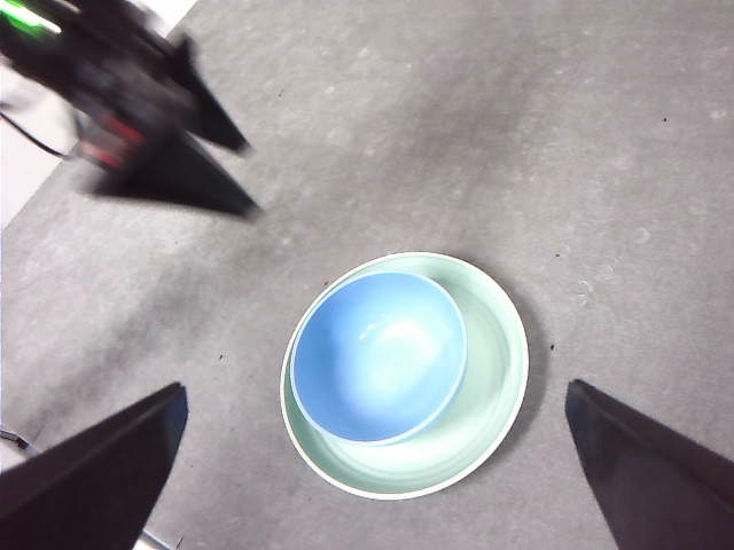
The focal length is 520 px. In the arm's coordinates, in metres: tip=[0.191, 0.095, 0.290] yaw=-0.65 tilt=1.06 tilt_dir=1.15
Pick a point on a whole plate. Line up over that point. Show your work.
Whole plate: pixel (421, 464)
Spot straight below the gripper: below the image
Gap right in the image: about -0.072 m
Gap up in the image: about 0.066 m
Image right, in the arm's axes = (cos(yaw), sin(yaw)) = (cos(-0.65), sin(-0.65)) = (0.796, -0.605)
Image up, in the arm's axes = (-sin(yaw), cos(yaw)) = (0.605, 0.796)
Move = gap right * image right + gap up * image up = -0.072 * (0.796, -0.605) + 0.066 * (0.605, 0.796) = (-0.017, 0.096) m
New position = tip + move = (0.191, 0.095) + (-0.017, 0.096) = (0.174, 0.191) m
Distance to move = sqrt((-0.017)^2 + 0.096^2) = 0.097 m
Lined up before moving (within 0.02 m)? 0.097 >= 0.02, so no
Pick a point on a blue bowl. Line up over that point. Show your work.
Blue bowl: pixel (381, 348)
Spot straight below the gripper: below the image
Gap right in the image: about -0.098 m
Gap up in the image: about 0.163 m
Image right, in the arm's axes = (cos(yaw), sin(yaw)) = (cos(-0.65), sin(-0.65)) = (0.796, -0.605)
Image up, in the arm's axes = (-sin(yaw), cos(yaw)) = (0.605, 0.796)
Move = gap right * image right + gap up * image up = -0.098 * (0.796, -0.605) + 0.163 * (0.605, 0.796) = (0.021, 0.189) m
New position = tip + move = (0.191, 0.095) + (0.021, 0.189) = (0.212, 0.284) m
Distance to move = sqrt(0.021^2 + 0.189^2) = 0.190 m
Lined up before moving (within 0.02 m)? 0.190 >= 0.02, so no
